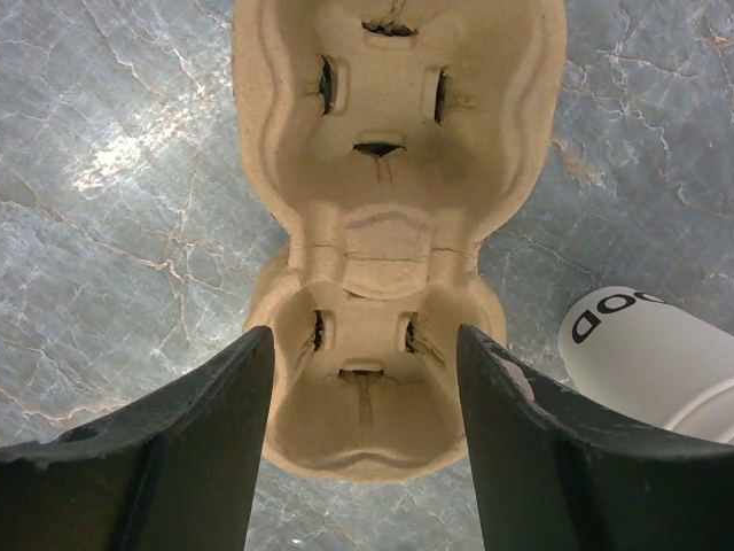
Estimate the real-world distance between the spot at pixel (73, 410) and the spot at pixel (546, 88).
Options: 6.2 inches | 1.8 inches | 3.3 inches | 11.7 inches

11.7 inches

Estimate the real-world distance between the spot at pixel (172, 218) and the spot at pixel (406, 504).
Options: 2.1 inches | 1.0 inches | 4.5 inches | 9.4 inches

9.4 inches

Estimate the real-world distance between the spot at pixel (88, 323) and the spot at pixel (171, 93).
Options: 9.2 inches | 5.2 inches | 2.9 inches

5.2 inches

Is it the spot at pixel (172, 218) or the spot at pixel (356, 148) that's farther from the camera?
Options: the spot at pixel (356, 148) | the spot at pixel (172, 218)

the spot at pixel (172, 218)

Work out how far the spot at pixel (88, 323) is from the camera's viewpoint.
Options: 6.0 inches | 10.6 inches

10.6 inches

From where this photo was taken, how far away is the spot at pixel (73, 410)?
Options: 24.0 inches | 51.0 inches | 11.3 inches | 5.3 inches

11.3 inches

Tell me the distance from the camera to the spot at pixel (546, 88).
Options: 6.4 inches | 9.8 inches

6.4 inches

